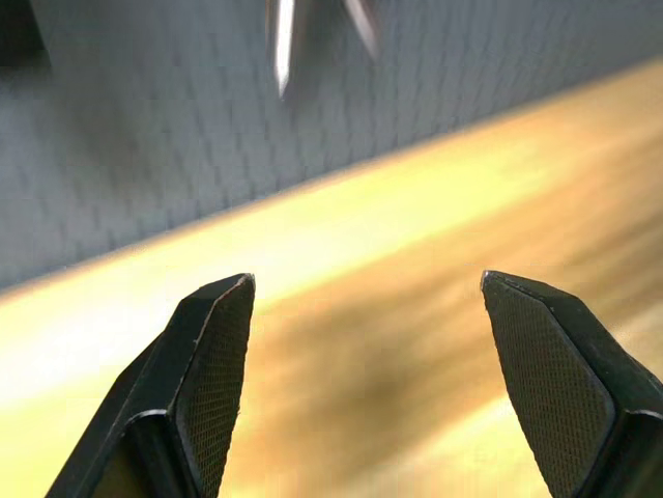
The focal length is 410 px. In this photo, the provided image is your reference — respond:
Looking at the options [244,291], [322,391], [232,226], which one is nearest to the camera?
[244,291]

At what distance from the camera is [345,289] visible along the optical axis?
0.29 m

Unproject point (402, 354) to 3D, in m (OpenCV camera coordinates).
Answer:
(0.044, 0.061, 0.244)

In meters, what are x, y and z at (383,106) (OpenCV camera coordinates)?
(0.052, -0.139, 0.390)

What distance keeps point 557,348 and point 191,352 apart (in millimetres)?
62

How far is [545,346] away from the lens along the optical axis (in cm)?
7.5

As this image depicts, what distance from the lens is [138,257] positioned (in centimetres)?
33.4

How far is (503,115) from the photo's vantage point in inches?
17.46

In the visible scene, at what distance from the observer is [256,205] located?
38.1cm

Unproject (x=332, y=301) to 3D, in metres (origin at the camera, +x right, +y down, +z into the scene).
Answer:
(0.002, 0.034, 0.280)

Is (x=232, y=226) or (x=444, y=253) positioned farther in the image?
(x=232, y=226)

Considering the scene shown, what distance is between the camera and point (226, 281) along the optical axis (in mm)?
96

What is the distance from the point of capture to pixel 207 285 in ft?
0.30

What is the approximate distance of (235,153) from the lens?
14.03 inches

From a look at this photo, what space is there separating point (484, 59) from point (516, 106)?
0.08 meters

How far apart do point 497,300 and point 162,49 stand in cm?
28.5

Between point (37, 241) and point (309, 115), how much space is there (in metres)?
0.25

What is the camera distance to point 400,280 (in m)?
0.29

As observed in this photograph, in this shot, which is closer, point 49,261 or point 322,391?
point 322,391

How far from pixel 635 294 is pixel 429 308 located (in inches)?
5.28

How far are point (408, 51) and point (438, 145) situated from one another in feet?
0.30

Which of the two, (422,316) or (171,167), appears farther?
(171,167)

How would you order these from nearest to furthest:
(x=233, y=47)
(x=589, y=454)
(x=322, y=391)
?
1. (x=589, y=454)
2. (x=322, y=391)
3. (x=233, y=47)
